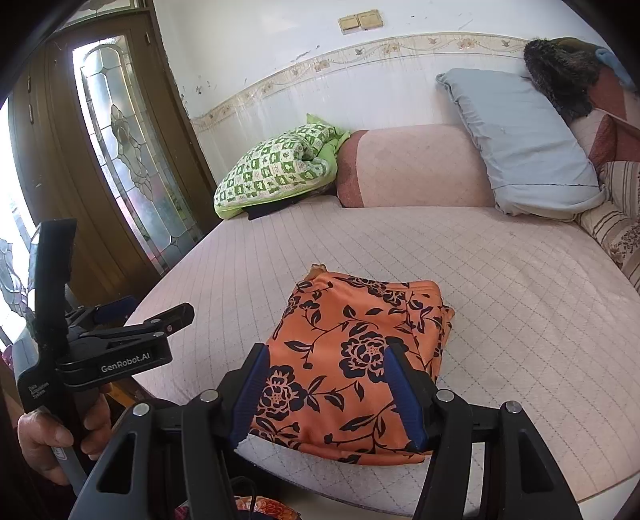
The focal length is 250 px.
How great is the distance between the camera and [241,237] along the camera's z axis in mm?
805

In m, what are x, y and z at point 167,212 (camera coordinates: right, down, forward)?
(-0.831, -0.362, 1.087)

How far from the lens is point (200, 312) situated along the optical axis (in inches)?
20.71

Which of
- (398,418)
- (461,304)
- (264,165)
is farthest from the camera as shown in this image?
(264,165)

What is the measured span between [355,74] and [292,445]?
1.167 metres

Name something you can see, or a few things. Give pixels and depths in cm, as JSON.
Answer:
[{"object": "garment", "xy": [360, 336], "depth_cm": 29.8}]

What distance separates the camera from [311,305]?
364 mm

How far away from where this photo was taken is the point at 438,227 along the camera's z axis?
21.58 inches

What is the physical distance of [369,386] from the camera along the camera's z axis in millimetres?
242

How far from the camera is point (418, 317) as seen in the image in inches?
11.97

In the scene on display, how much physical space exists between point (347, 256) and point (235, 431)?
0.503 metres

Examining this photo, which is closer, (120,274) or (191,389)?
(191,389)

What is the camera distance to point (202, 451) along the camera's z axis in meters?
0.050

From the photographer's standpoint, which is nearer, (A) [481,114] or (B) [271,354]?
(B) [271,354]

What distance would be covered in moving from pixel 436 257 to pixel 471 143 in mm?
424

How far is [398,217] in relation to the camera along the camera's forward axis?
0.638 metres

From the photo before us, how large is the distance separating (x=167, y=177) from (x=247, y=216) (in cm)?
63.1

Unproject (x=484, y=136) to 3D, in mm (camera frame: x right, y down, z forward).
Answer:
(414, -370, 450)
